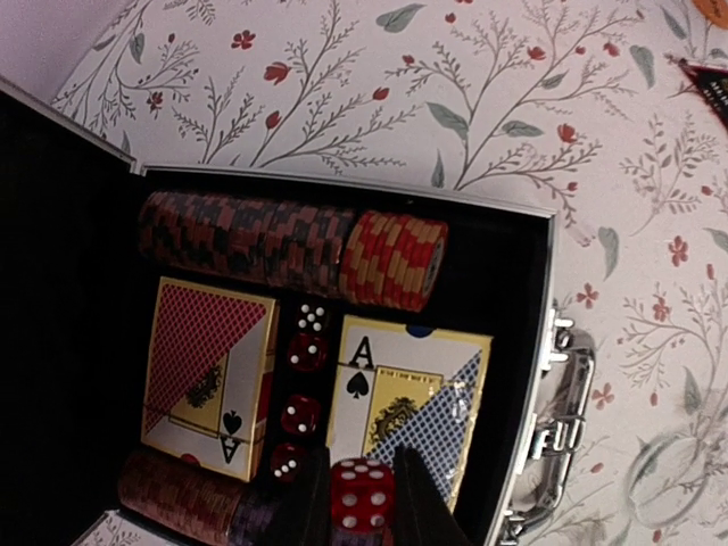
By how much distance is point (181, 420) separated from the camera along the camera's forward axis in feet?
0.550

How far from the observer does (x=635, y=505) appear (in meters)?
0.156

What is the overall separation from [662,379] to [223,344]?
23.4 centimetres

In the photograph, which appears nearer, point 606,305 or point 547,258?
point 547,258

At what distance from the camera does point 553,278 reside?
0.148 metres

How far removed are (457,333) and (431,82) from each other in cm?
13.5

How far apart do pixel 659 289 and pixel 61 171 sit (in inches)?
11.84

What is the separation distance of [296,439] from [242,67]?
8.40 inches

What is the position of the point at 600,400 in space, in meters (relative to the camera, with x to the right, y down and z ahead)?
(0.126, 0.070, 0.171)

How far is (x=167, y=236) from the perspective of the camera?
159 millimetres

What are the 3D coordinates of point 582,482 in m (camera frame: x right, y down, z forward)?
(0.122, 0.118, 0.167)

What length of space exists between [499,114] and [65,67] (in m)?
0.343

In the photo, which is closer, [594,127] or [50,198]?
[50,198]

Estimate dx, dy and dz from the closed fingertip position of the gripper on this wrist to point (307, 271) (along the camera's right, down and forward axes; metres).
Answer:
(-0.021, -0.050, 0.059)

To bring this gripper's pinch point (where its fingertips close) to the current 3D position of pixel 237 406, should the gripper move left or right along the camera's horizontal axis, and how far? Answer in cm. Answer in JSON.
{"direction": "left", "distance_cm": 5.8}

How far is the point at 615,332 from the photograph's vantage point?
0.565 feet

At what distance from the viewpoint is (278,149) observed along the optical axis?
0.202m

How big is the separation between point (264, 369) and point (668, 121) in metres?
0.269

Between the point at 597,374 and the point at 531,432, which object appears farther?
the point at 597,374

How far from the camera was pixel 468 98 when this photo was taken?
19.1cm

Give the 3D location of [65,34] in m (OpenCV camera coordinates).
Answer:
(-0.243, -0.192, 0.214)

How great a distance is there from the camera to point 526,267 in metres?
0.152

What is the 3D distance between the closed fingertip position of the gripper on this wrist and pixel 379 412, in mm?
68

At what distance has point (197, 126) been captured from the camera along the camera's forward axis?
211mm

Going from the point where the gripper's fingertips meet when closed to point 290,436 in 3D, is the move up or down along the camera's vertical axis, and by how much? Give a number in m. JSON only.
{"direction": "down", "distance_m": 0.030}
